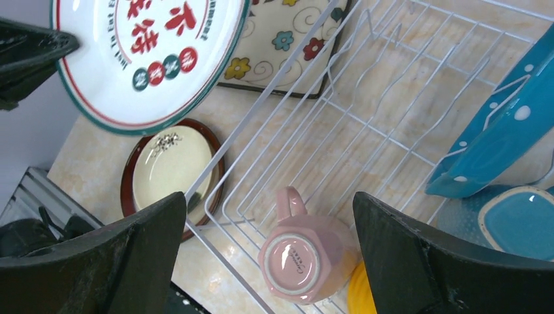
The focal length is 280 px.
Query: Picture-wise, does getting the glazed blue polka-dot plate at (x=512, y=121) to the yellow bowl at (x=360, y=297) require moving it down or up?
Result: down
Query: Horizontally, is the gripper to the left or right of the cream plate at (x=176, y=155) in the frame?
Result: right
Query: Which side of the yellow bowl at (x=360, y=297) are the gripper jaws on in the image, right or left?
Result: left
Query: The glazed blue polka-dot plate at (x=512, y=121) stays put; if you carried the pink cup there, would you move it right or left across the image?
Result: right
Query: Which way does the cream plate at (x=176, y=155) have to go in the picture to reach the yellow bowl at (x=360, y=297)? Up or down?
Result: down
